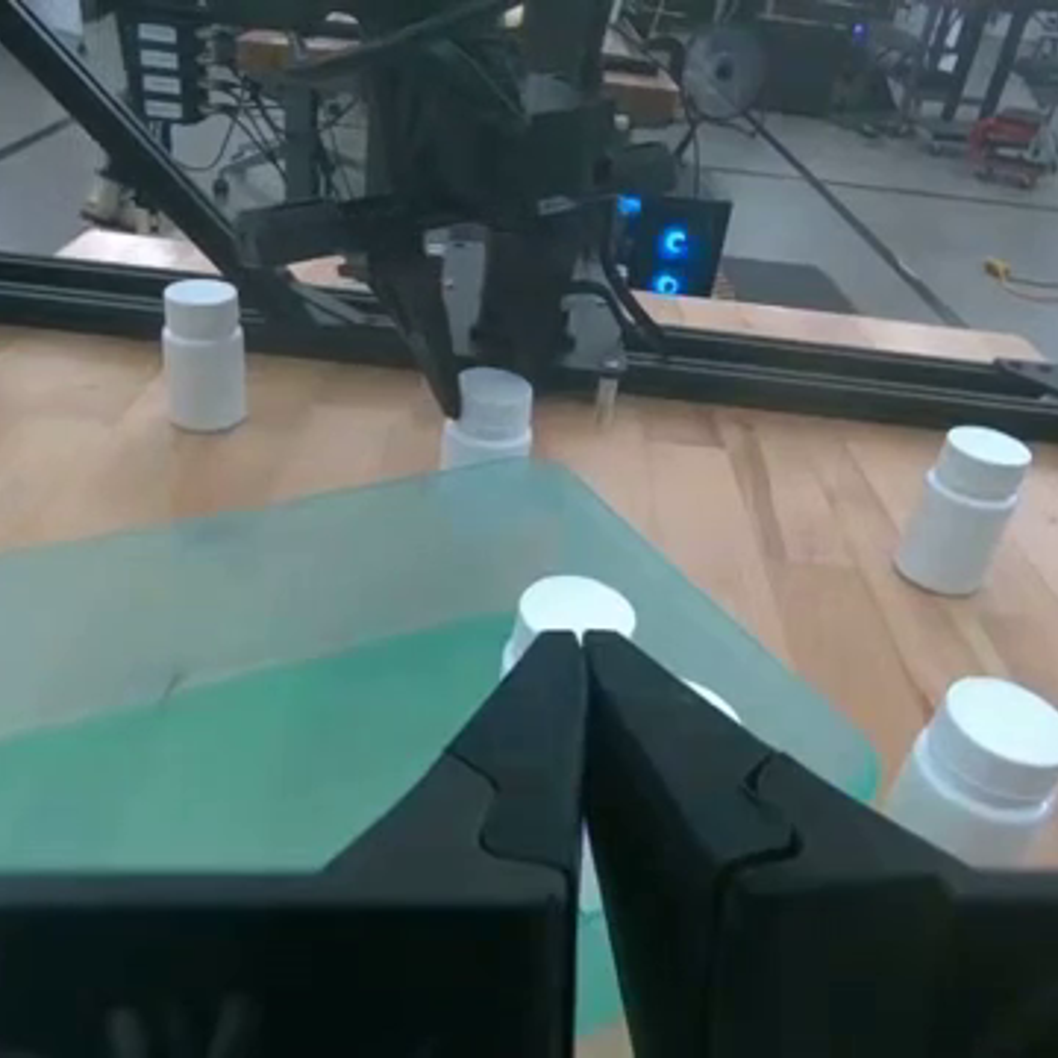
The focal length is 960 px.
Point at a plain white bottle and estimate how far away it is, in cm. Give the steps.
Pixel: (201, 339)
Opposite edges: (197, 279), (211, 431)
Span in the image = sqrt((211 - 197)^2 + (431 - 279)^2) = 153 px
Real span: about 7.7 cm
Distance = focal length * real span / span in the image = 960 * 7.7 / 153 = 48.3 cm
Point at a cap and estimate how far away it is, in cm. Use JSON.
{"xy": [1000, 733], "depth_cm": 27.0}
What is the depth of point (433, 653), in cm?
37.6
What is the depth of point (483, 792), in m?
0.069
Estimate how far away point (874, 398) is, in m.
0.595
